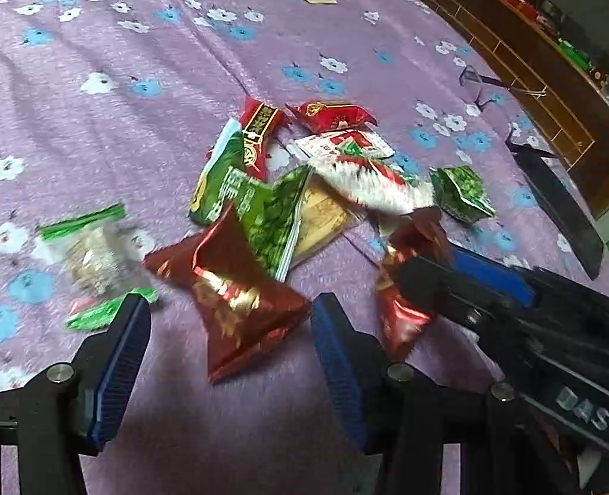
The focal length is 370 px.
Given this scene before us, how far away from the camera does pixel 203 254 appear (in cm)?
12.9

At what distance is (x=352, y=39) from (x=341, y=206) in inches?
9.95

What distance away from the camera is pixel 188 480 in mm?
116

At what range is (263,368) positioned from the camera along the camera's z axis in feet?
0.502

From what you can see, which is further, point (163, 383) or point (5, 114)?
point (5, 114)

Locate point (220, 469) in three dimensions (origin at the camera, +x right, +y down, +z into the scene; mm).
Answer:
(-28, 88, 123)

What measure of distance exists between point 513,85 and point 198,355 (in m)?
1.088

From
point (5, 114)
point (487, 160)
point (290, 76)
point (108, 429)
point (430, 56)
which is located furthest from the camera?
point (430, 56)

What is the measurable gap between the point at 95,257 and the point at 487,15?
1196mm

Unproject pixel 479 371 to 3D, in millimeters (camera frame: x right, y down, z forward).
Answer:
(107, 75, 193)

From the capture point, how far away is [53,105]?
176mm

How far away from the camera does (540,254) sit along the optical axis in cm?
26.3

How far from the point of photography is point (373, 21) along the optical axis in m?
0.408

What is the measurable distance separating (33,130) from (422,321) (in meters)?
0.229

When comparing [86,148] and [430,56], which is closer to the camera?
[86,148]

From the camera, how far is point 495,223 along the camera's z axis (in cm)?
26.9

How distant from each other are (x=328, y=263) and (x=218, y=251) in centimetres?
7.6

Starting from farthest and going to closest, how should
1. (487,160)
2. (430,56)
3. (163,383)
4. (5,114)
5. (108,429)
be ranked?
(430,56) > (487,160) > (5,114) > (163,383) > (108,429)

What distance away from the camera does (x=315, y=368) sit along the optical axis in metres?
0.162

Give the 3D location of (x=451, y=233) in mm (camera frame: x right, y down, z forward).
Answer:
(104, -7, 244)

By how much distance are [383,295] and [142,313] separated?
0.102 meters

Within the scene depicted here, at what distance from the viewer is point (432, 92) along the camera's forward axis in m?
0.351

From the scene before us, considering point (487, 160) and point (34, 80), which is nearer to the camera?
point (34, 80)
